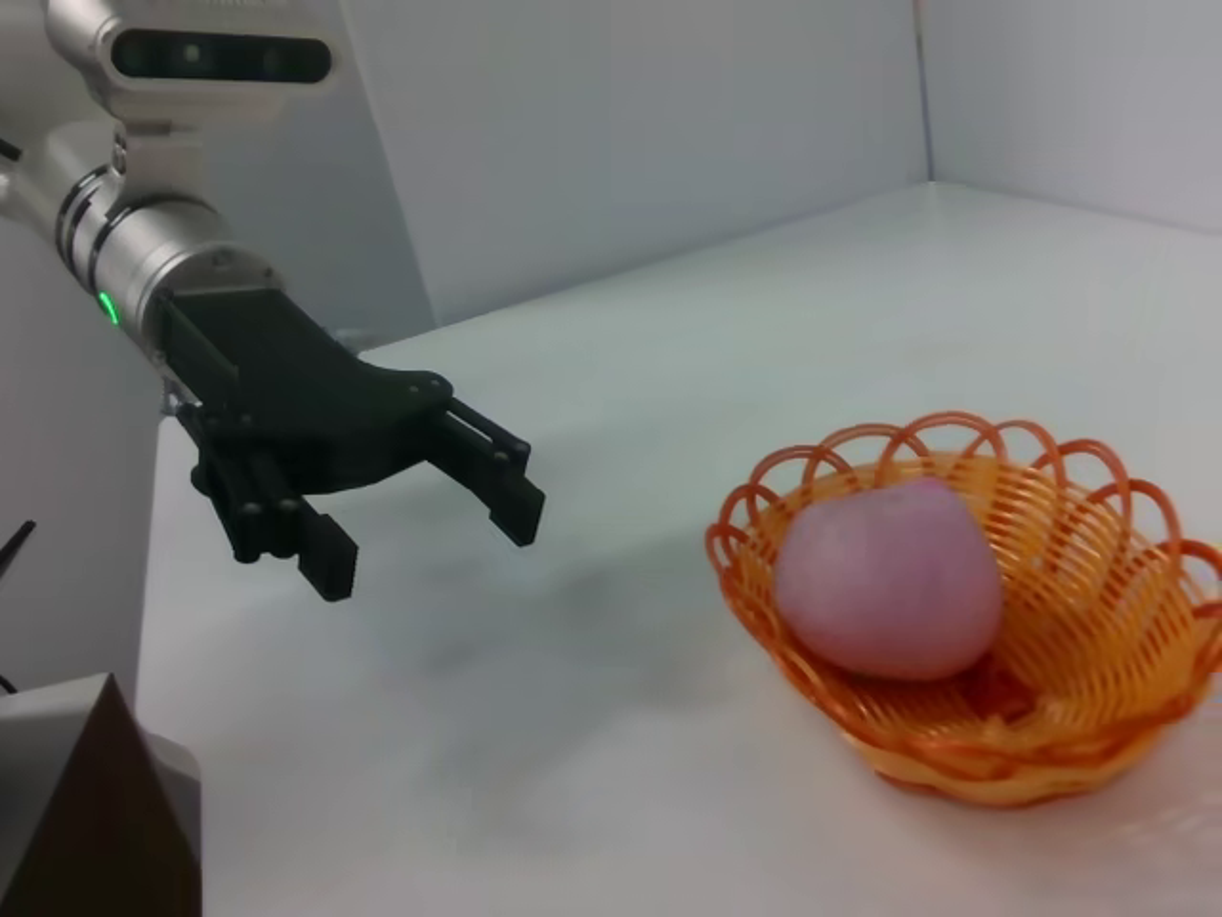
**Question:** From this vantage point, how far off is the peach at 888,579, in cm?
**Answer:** Close to 30.4 cm.

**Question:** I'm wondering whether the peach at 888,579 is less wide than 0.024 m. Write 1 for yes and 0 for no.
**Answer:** 0

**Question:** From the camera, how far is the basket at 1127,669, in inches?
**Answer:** It's 11.9 in away.

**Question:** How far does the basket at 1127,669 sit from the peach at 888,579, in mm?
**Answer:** 65 mm or so.

